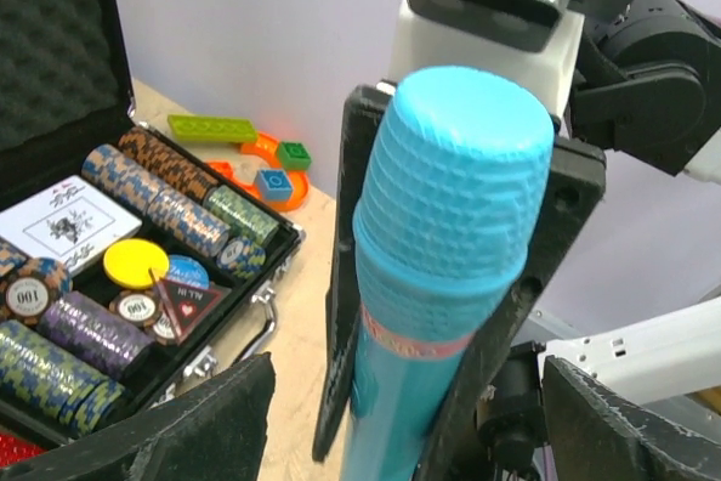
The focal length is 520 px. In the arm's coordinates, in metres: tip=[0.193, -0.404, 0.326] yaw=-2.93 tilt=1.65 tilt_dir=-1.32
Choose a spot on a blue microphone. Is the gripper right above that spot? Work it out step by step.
Blue microphone: at (458, 170)
Going straight down, the gripper lands at: (407, 369)
Error right in the picture ~ -0.022 m, ignoring height (the point only appears right of the landing spot because of the viewpoint)
Error up in the picture ~ 0.000 m
Picture right, in the arm's axes = (cos(yaw), sin(yaw)) = (cos(-2.93), sin(-2.93)) = (-0.978, -0.210)
Picture up, in the arm's axes = (-sin(yaw), cos(yaw)) = (0.210, -0.978)
Move = error right * picture right + error up * picture up = -0.022 * (-0.978, -0.210) + 0.000 * (0.210, -0.978) = (0.022, 0.005) m
Goal = tip + move = (0.193, -0.404) + (0.022, 0.005) = (0.215, -0.399) m
Length of the move = sqrt(0.022**2 + 0.005**2) = 0.023 m
Lined up (within 0.02 m)? 0.023 >= 0.02, so no
